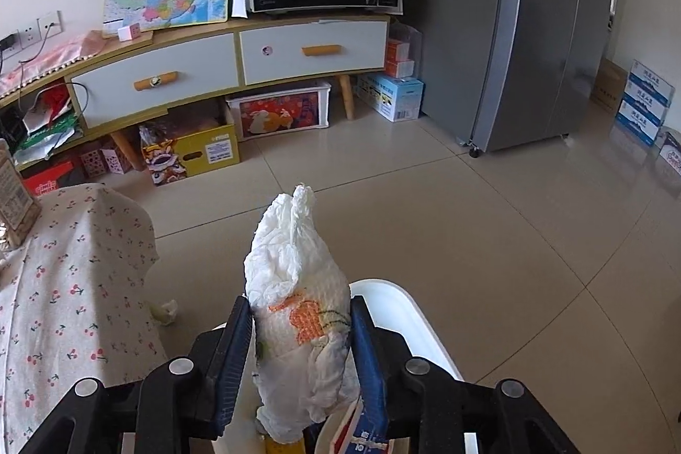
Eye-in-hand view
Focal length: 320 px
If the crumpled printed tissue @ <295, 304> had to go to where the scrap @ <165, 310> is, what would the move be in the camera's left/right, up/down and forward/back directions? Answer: left by 10 inches; down by 5 inches; forward by 18 inches
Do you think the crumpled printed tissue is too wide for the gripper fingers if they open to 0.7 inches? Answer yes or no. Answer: yes
